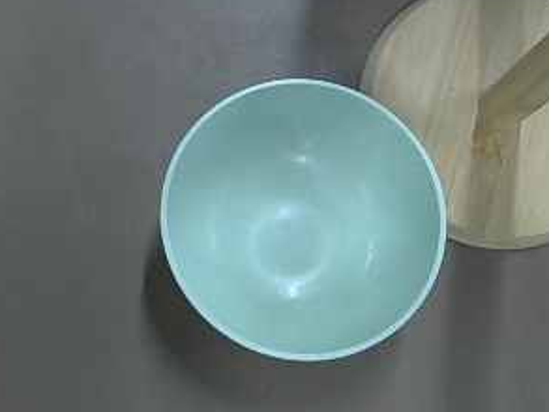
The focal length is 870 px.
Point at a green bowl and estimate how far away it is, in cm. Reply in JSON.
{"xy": [300, 193], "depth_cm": 45.3}
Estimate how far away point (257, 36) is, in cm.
48.7
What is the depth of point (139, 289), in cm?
45.1
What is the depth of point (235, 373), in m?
0.443
